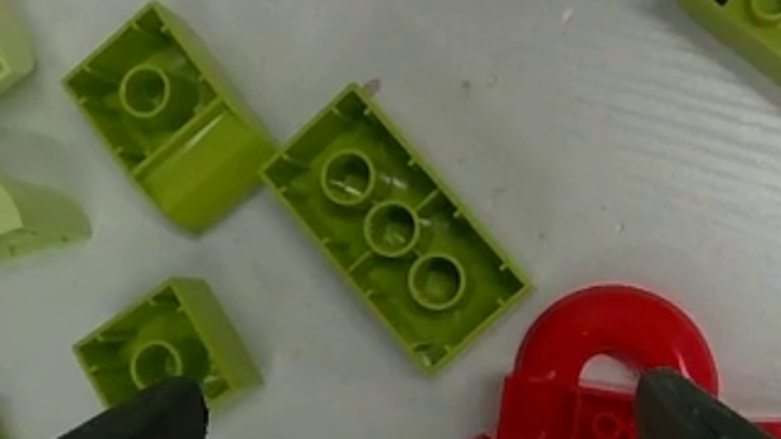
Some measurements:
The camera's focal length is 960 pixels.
The long green brick @ (394,226) is how far from the camera? A rough figure will do. -> 23 cm
pointing line of jaws within 3 cm of the long green brick @ (394,226)
Yes or no? -> No
